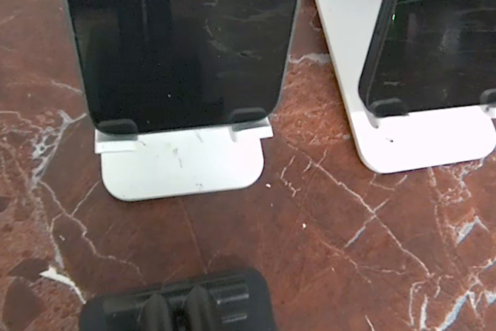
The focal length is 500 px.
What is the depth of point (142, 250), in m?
0.20
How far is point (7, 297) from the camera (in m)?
0.18
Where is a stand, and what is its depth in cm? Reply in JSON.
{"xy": [209, 159], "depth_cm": 20.7}
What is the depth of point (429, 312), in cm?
20.3
